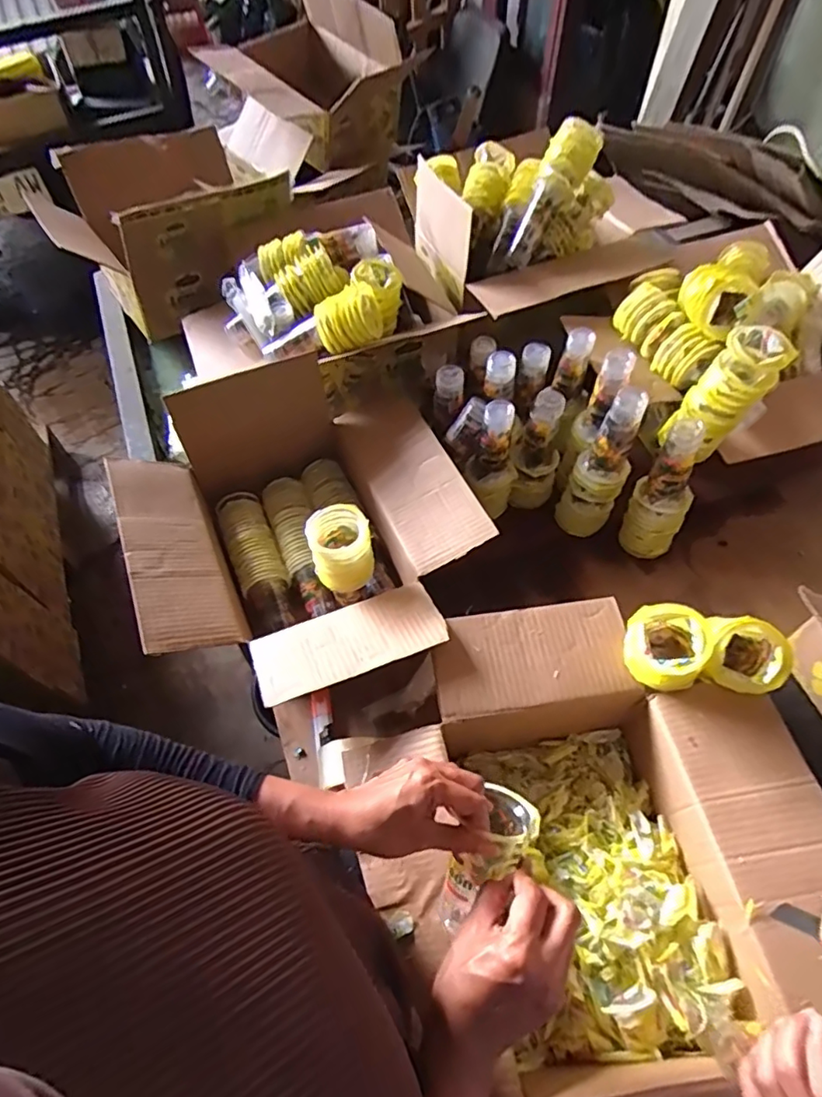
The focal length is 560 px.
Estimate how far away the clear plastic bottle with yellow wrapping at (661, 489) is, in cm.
79.1
